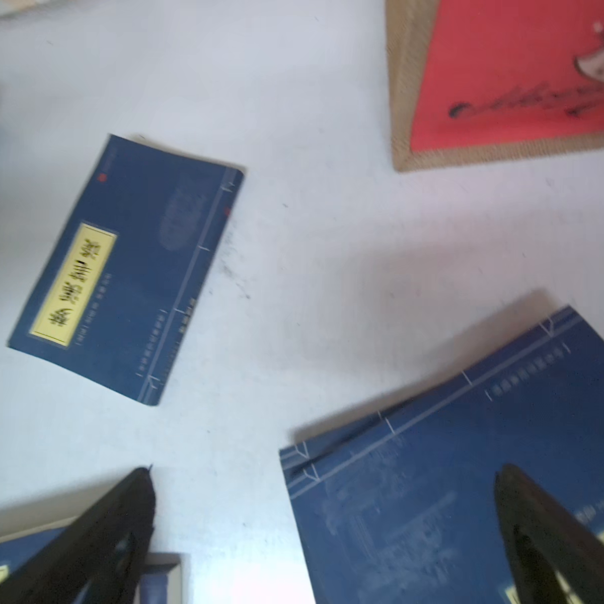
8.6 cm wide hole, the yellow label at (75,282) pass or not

yes

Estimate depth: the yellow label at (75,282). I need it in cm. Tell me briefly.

I'd estimate 28.8 cm.

